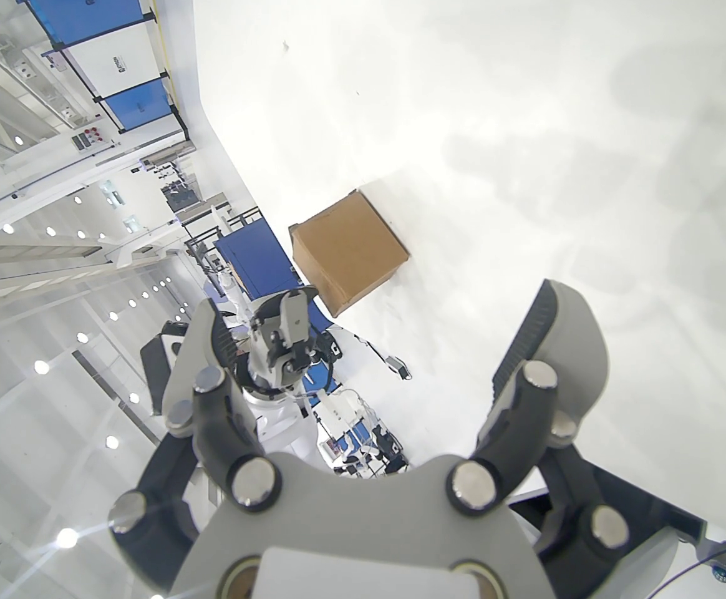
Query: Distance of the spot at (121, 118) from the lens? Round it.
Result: 399 cm
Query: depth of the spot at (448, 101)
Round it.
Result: 16 cm
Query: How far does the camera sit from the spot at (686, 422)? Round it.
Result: 16 cm
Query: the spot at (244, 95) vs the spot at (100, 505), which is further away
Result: The spot at (100, 505)
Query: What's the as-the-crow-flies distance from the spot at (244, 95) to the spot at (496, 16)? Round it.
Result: 40 cm
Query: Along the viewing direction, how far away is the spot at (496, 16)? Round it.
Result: 12 cm
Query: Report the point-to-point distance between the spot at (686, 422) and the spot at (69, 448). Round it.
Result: 545 cm
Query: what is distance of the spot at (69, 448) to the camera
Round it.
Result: 355 cm
